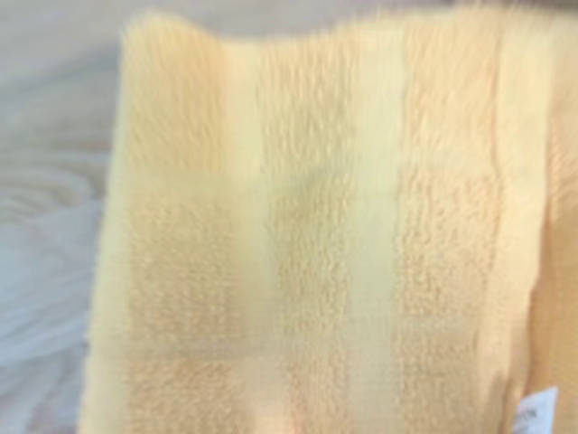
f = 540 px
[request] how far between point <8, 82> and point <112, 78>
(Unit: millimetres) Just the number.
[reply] 44
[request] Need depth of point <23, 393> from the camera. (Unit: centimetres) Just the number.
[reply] 19.5
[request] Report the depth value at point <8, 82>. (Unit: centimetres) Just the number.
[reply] 22.5
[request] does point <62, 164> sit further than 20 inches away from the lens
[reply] no
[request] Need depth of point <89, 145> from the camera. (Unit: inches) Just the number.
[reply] 8.5
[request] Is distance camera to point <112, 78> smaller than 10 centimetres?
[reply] no
